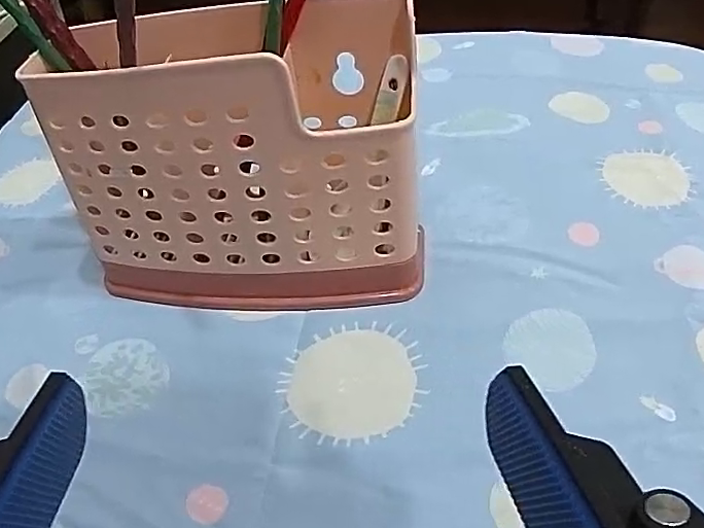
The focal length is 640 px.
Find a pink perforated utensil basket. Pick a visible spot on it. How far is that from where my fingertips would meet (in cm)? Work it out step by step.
Where the fingertips would meet: at (291, 394), depth ≈ 12.9 cm
Pink perforated utensil basket: at (227, 174), depth ≈ 29.1 cm
Forward = object depth − fingertip depth = 29.1 − 12.9 = 16.2 cm
Right of the fingertips ≈ -2.8 cm
Down from the fingertips ≈ -5.6 cm
Straight-line distance = √(forward² + right² + down²) = √(16.2² + (-2.8)² + (-5.6)²) = 17.4 cm
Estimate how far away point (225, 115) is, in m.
0.27
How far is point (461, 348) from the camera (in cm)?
30.1
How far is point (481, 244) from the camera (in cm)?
35.0
